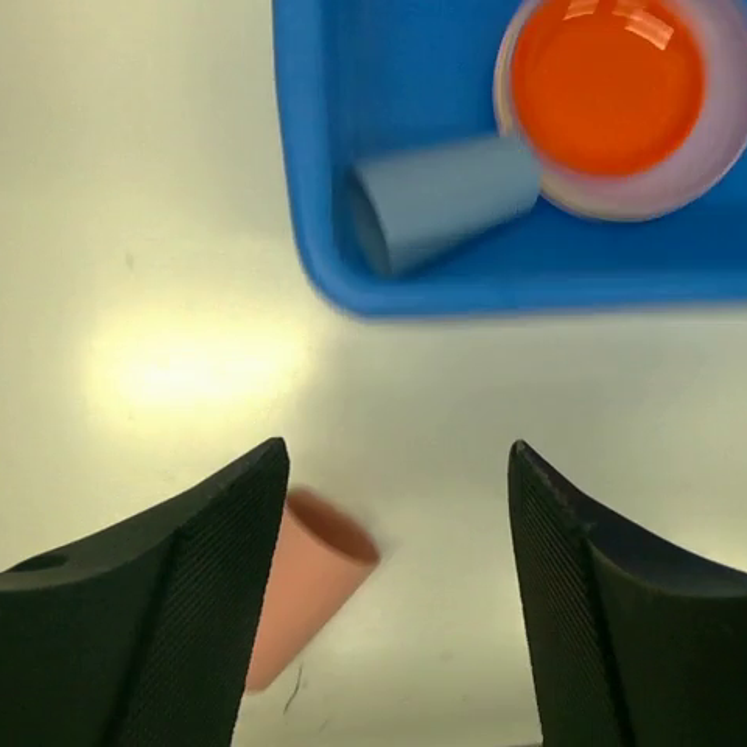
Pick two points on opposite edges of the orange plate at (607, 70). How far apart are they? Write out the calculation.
Physical size ≈ 15.2 cm
Opposite edges: (511, 88), (704, 88)
Size in the image = 704 − 511 = 193 px
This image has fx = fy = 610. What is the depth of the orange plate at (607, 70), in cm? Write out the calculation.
Distance = focal length × physical size ÷ size in the image = 610 × 15.2 ÷ 193 = 48.0 cm
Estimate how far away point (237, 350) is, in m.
0.474
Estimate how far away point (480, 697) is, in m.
0.507
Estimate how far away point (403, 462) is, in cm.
49.4
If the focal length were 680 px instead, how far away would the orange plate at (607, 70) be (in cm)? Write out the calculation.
Distance = focal length × physical size ÷ size in the image = 680 × 15.2 ÷ 193 = 53.6 cm
